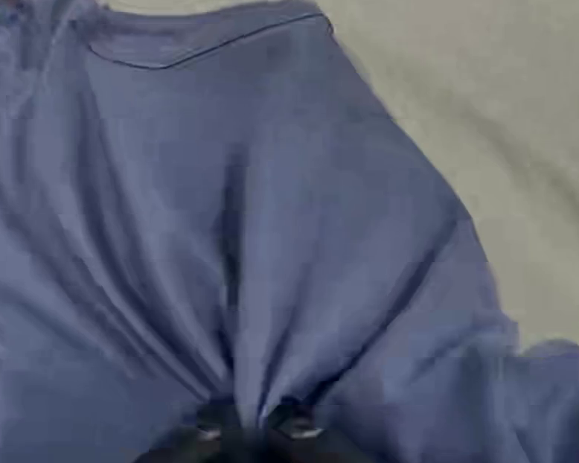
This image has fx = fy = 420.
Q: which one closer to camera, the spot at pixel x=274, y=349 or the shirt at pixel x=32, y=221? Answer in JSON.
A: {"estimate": "spot at pixel x=274, y=349"}
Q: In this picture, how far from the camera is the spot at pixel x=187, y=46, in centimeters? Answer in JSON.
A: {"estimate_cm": 19.4}
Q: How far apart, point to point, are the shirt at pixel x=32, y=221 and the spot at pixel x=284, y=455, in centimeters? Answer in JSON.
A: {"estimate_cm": 12.6}
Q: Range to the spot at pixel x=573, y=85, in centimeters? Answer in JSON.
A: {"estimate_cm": 29.8}
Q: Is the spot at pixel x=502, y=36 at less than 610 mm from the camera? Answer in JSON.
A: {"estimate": true}
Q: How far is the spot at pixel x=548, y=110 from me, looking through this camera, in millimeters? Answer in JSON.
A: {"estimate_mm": 268}
